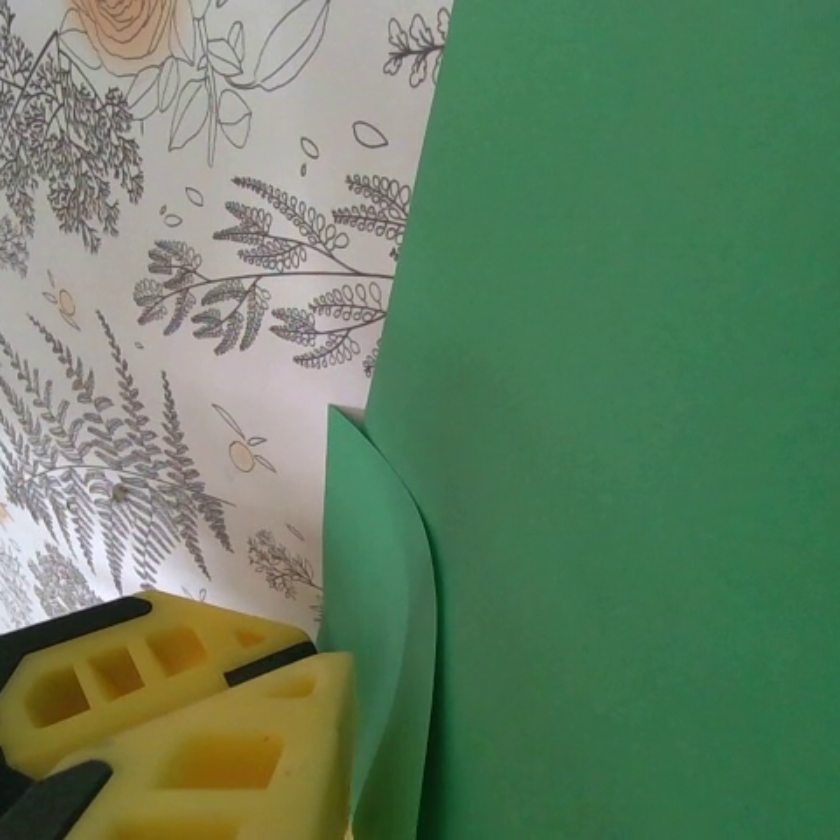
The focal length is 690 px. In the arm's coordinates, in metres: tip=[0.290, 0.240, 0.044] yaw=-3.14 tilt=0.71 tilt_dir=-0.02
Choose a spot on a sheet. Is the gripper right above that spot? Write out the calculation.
Sheet: at (662, 438)
Going straight down, the gripper lands at: (497, 586)
Gap right in the image: about 0.021 m
Gap up in the image: about 0.032 m
Image right, in the arm's axes = (cos(yaw), sin(yaw)) = (cos(-3.14), sin(-3.14)) = (-1.000, -0.002)
Image up, in the arm's axes = (-sin(yaw), cos(yaw)) = (0.002, -1.000)
Move = gap right * image right + gap up * image up = 0.021 * (-1.000, -0.002) + 0.032 * (0.002, -1.000) = (-0.021, -0.032) m
Target = tip + move = (0.290, 0.240) + (-0.021, -0.032) = (0.269, 0.208) m
Distance to move = sqrt((-0.021)^2 + (-0.032)^2) = 0.038 m
Lined up (within 0.02 m)? 0.038 >= 0.02, so no
